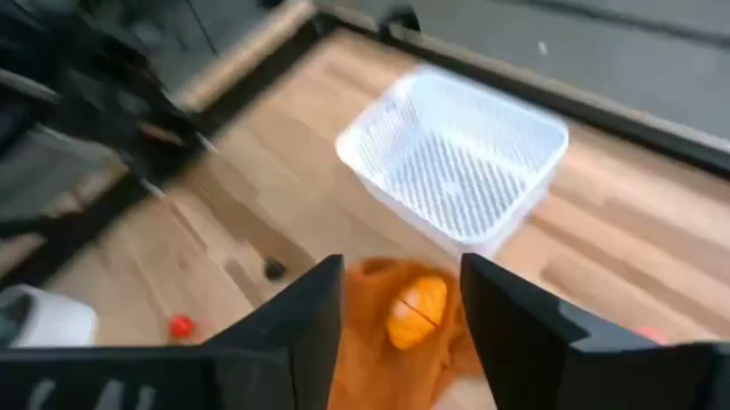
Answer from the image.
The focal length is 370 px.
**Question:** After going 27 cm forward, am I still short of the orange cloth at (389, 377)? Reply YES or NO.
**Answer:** NO

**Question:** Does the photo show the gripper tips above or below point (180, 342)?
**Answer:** above

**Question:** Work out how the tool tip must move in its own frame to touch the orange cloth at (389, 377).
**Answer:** 0.4 cm right, 21.1 cm down and 16.6 cm forward

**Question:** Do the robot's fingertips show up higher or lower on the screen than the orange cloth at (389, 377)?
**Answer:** higher

